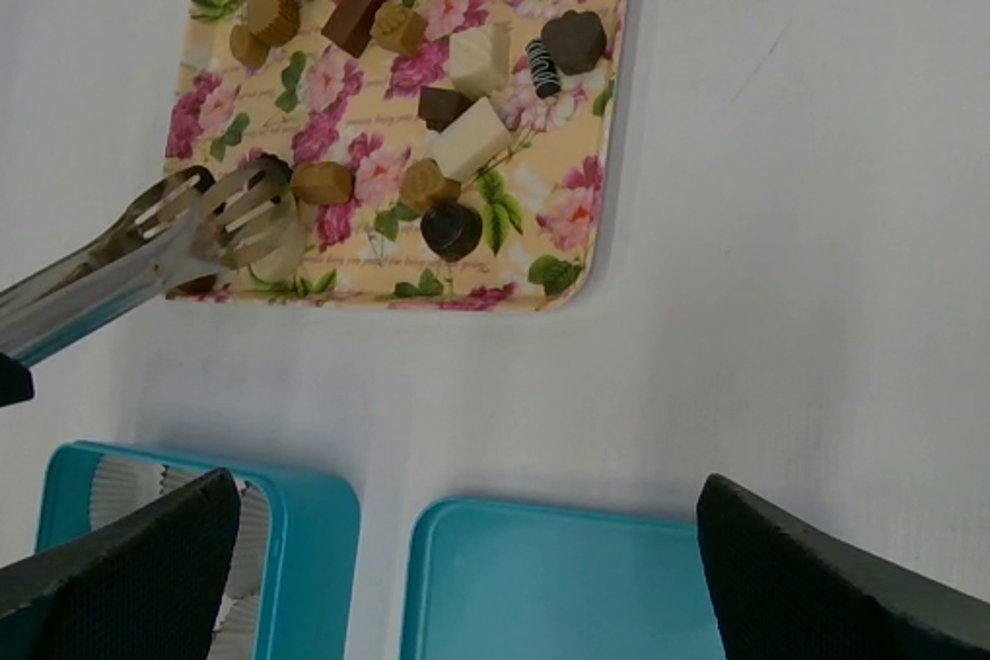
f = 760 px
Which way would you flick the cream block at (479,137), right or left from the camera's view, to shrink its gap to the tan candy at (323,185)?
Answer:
left
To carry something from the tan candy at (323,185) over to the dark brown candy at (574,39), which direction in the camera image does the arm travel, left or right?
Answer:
right
